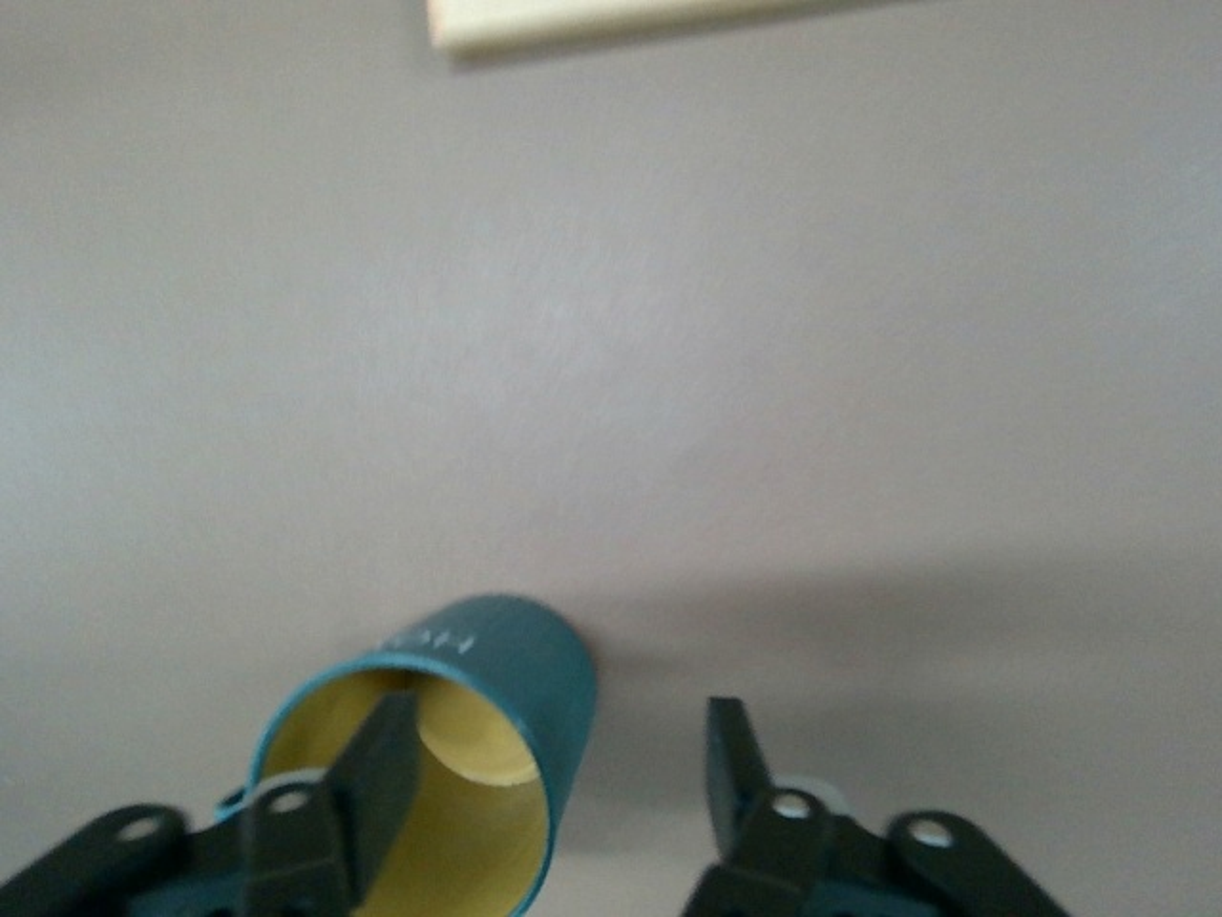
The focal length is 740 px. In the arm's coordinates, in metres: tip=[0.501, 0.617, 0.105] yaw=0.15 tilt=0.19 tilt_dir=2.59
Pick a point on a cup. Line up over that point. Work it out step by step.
Cup: at (501, 671)
Where the gripper would land: (629, 623)
Error right in the image ≈ -0.028 m
Error up in the image ≈ 0.000 m
Image right, in the arm's axes = (cos(yaw), sin(yaw)) = (cos(0.15), sin(0.15)) = (0.989, 0.149)
Image up, in the arm's axes = (-sin(yaw), cos(yaw)) = (-0.149, 0.989)
Move = error right × image right + error up × image up = -0.028 × (0.989, 0.149) + 0.000 × (-0.149, 0.989) = (-0.028, -0.004) m
New position = tip + move = (0.501, 0.617) + (-0.028, -0.004) = (0.473, 0.613) m
Length of the move = √((-0.028)² + (-0.004)²) = 0.028 m
Lined up before moving (within 0.02 m)? 0.028 ≥ 0.02, so no
